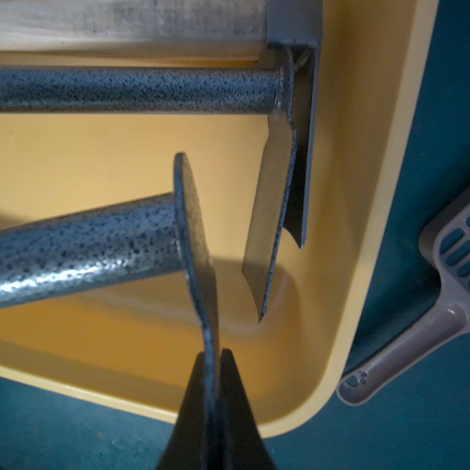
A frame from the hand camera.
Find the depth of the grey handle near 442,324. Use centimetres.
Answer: 16 cm.
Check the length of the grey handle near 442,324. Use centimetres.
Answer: 9 cm.
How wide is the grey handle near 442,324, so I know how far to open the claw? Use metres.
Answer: 0.02 m.
